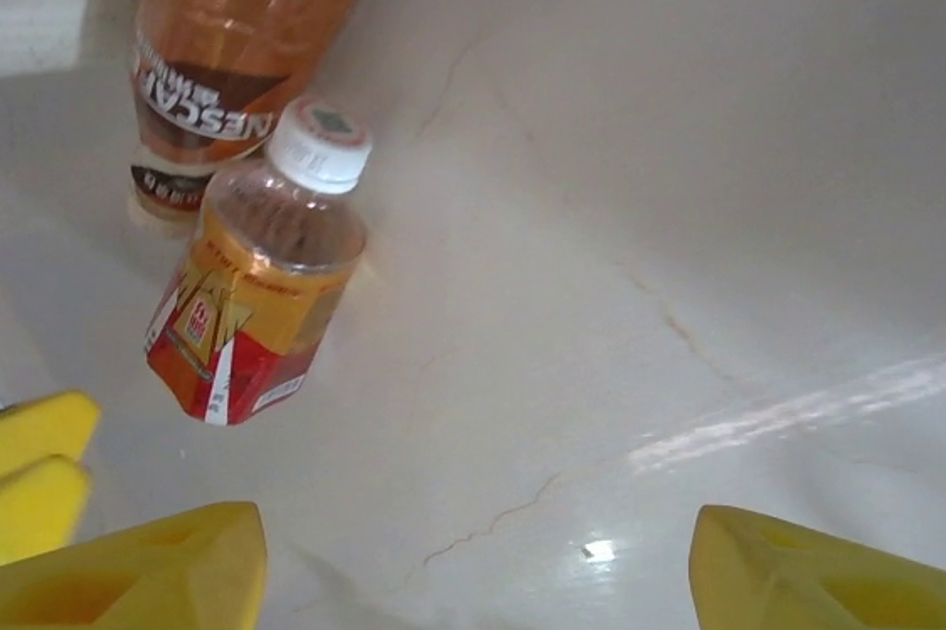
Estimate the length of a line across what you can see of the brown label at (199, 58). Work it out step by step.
True size ≈ 5.7 cm
Endpoints: (134, 56), (317, 63)
Size in pixels = √((317 - 134)² + (63 - 56)²) = 183 px
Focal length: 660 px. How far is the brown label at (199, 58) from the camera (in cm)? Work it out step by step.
Depth = focal length · true size / size in pixels = 660 · 5.7 / 183 = 20.6 cm
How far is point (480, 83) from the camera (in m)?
0.211
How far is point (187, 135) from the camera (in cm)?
22.3
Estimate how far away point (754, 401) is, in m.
0.195
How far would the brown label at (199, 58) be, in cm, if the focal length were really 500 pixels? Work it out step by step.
Depth = focal length · true size / size in pixels = 500 · 5.7 / 183 = 15.6 cm
